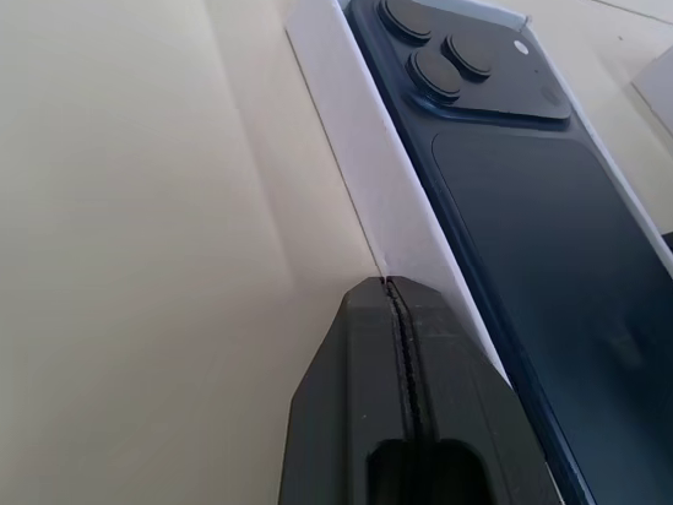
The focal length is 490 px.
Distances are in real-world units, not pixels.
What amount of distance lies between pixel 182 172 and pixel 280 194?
0.86 inches

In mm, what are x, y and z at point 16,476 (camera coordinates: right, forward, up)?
(-45, 69, -32)

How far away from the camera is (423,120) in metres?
0.109

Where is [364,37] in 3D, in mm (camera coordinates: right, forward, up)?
(7, 114, 51)

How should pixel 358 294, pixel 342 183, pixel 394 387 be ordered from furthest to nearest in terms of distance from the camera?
pixel 342 183
pixel 358 294
pixel 394 387

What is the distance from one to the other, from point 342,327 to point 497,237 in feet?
0.152

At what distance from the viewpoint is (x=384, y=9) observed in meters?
0.119

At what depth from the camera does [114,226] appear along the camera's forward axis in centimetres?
8.9

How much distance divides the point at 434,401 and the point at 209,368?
4.2 cm

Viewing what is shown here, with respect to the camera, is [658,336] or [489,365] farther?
[658,336]

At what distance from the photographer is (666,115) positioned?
261 millimetres

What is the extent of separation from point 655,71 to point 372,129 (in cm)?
24.2

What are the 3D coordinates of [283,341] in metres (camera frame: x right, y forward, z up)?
(-0.010, 0.094, -0.017)

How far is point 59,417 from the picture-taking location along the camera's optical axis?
2.90 inches

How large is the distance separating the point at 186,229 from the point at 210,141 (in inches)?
0.94

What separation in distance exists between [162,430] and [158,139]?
0.058 meters

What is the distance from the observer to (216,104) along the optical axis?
114 mm

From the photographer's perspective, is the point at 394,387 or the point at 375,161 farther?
the point at 375,161

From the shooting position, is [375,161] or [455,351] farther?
[375,161]

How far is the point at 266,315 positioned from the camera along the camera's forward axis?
94mm

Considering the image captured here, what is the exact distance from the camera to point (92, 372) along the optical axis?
0.078 metres

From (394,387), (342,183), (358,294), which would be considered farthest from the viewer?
(342,183)

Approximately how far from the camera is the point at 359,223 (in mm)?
116
